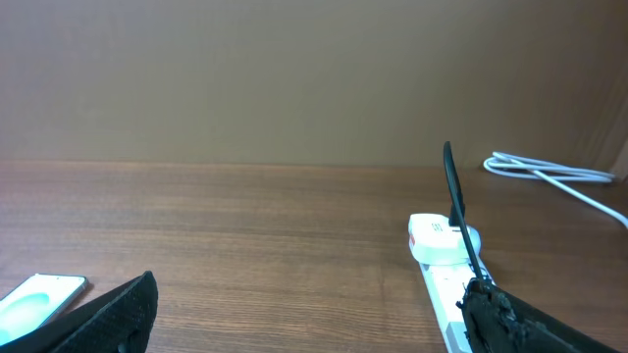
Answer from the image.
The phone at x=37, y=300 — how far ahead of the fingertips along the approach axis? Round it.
16 cm.
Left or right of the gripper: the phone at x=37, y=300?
Left.
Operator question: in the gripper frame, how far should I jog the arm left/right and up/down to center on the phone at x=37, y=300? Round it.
28 cm left / 17 cm down.
